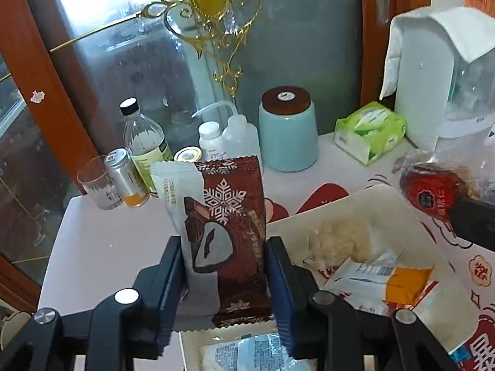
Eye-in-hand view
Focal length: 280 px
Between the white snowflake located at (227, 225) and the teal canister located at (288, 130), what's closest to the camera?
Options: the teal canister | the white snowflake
the white snowflake
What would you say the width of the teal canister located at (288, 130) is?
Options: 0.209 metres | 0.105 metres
0.105 metres
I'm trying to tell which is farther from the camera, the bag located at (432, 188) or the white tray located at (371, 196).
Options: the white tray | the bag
the white tray
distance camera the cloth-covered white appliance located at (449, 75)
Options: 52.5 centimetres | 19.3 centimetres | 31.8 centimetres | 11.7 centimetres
31.8 centimetres
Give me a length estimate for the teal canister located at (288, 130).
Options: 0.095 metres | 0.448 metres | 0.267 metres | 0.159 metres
0.159 metres
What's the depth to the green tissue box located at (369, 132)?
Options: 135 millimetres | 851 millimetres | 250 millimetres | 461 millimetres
461 millimetres
